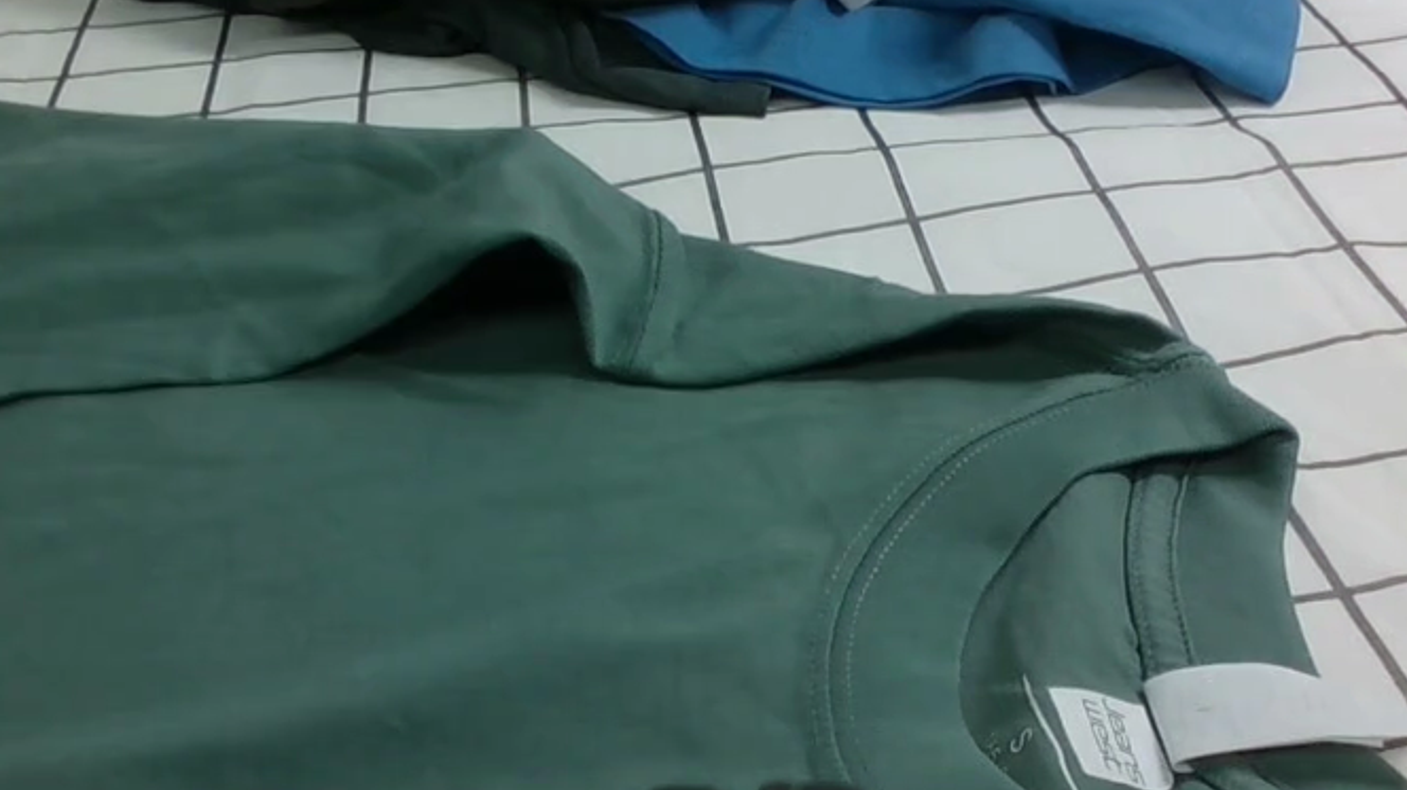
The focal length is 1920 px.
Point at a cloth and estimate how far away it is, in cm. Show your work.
Pixel: (1052, 20)
Edges: (630, 23), (1300, 11)
Size in the image = √((1300 - 630)² + (23 - 11)²) = 670 px
True size ≈ 19.3 cm
Depth = focal length × true size / size in the image = 1920 × 19.3 / 670 = 55.3 cm
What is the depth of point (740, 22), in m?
0.59
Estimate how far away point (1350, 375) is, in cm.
41.6
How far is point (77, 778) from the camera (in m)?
0.34
